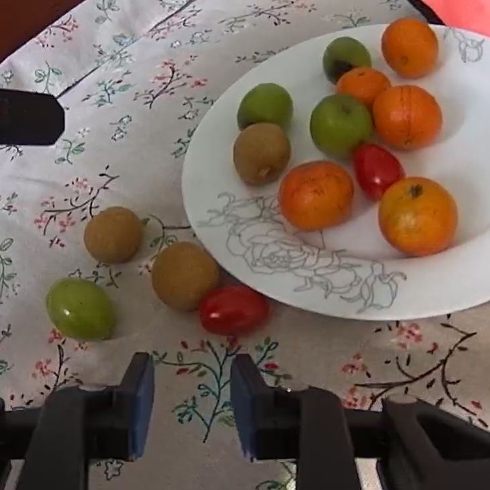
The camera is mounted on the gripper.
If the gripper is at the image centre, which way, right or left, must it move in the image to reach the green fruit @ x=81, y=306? left
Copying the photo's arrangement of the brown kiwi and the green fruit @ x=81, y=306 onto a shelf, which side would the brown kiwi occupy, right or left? right
